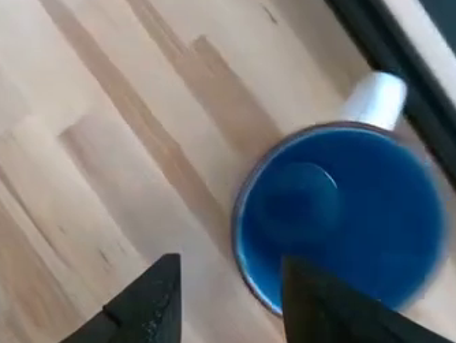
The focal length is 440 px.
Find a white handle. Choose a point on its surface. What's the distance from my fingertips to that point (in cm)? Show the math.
Where the fingertips would meet: at (236, 271), depth ≈ 10.9 cm
White handle: at (377, 100), depth ≈ 19.3 cm
Forward = object depth − fingertip depth = 19.3 − 10.9 = 8.4 cm
Right of the fingertips ≈ 7.0 cm
Down from the fingertips ≈ -6.0 cm
Straight-line distance = √(forward² + right² + down²) = √(8.4² + 7.0² + (-6.0)²) = 12.5 cm
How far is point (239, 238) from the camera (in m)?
0.178
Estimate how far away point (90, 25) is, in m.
0.276
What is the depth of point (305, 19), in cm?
26.9
